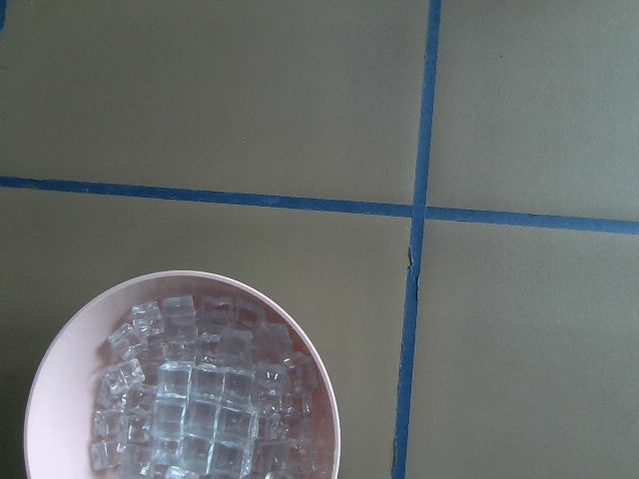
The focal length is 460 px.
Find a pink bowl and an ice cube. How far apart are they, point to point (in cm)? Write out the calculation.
Pink bowl: at (61, 404), depth ≈ 31.9 cm
Ice cube: at (105, 451), depth ≈ 33.6 cm
Offset in the image plane ≈ 4.6 cm
Depth offset = 33.6 − 31.9 = 1.7 cm
Straight-line distance = √(offset in the image plane² + depth offset²) = √(4.6² + 1.7²) = 4.9 cm
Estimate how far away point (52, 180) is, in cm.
41.6
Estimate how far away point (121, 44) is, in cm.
42.1
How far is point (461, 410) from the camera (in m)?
0.361
